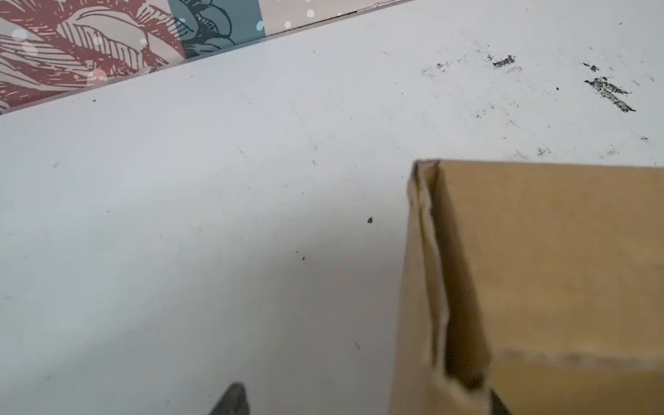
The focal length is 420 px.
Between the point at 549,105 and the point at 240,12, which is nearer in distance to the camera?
the point at 549,105

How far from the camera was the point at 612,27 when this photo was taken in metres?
0.413

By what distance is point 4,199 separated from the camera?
0.999ft

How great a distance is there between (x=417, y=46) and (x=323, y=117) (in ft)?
0.443

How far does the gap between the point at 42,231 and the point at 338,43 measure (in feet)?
0.935

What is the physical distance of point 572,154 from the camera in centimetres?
30.7

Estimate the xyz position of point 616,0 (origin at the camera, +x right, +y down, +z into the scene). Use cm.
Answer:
(32.7, -22.2, 44.7)

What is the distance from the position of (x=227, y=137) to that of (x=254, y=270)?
0.118m

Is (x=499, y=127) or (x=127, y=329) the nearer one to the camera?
(x=127, y=329)

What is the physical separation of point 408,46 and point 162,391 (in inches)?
13.15

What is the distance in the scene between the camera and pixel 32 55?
0.382 meters

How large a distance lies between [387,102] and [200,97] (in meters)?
0.161

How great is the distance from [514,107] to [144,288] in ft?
0.987

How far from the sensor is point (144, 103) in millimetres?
363

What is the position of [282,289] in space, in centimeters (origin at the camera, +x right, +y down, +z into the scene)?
(-2.8, 4.3, 25.4)

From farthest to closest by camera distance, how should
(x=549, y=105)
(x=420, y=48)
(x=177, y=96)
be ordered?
(x=420, y=48)
(x=177, y=96)
(x=549, y=105)

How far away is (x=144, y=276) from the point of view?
0.264m

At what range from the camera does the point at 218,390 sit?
22.4 centimetres

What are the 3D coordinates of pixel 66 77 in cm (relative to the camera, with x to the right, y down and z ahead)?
(-25.0, -11.7, 40.4)

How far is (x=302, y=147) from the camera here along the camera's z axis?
324 millimetres

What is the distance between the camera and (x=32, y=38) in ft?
1.225

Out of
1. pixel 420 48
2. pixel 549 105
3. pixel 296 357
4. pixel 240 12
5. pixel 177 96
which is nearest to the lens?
pixel 296 357
